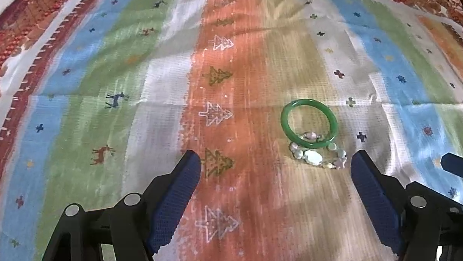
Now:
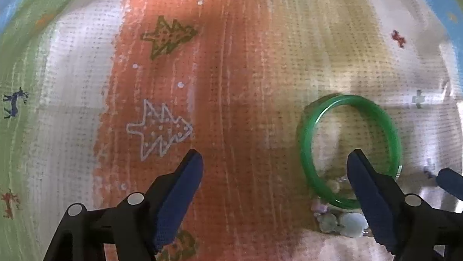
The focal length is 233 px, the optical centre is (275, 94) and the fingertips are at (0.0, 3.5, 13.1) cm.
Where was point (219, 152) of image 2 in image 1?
[245, 123]
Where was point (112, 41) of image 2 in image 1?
[186, 76]
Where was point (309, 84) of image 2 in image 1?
[286, 95]
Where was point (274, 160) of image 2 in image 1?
[270, 126]
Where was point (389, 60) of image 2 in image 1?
[330, 84]
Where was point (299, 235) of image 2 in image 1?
[284, 159]
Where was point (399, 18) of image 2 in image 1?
[341, 63]
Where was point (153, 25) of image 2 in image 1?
[208, 70]
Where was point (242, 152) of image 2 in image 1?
[256, 123]
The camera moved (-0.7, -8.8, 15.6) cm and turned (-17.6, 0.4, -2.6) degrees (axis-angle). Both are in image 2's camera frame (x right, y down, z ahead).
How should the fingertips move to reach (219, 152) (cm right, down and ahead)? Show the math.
Same point in image 1: (245, 123)
Lens distortion: small
Corrected for the turn = (245, 123) rotated by (17.6, -0.4, 2.6) degrees = (243, 49)
Disparity in y = 49 - 152 = -103 px
Pixels from centre = 49 - 94 = -45 px
Depth = (focal length × move down - pixels from centre × move ahead) / disparity = (233 × (-8.8) - (-45) × 15.6) / (-103) = (-2050.4 - (-702)) / (-103) = -1348.4 / (-103) = 13.1 cm
Right of the camera ≈ -3.3 cm
Down from the camera ≈ 3.4 cm
From the fingertips = (right, down, depth) - fingertips = (-3.3, 3.4, 13.1) - (0.0, 3.5, 13.1) = (-3.3, -0.1, 0.0) cm
Between the fingers? maybe
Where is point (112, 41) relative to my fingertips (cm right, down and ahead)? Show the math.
Same point in image 1: (186, 76)
Lens distortion: too large to triangulate
Estimated depth ≈ 13.6 cm
Right of the camera ≈ -11.8 cm
Down from the camera ≈ -3.8 cm
From the fingertips = (right, down, depth) - fingertips = (-11.8, -3.8, 13.6) - (0.0, 3.5, 13.1) = (-11.8, -7.3, 0.5) cm
Between the fingers? no
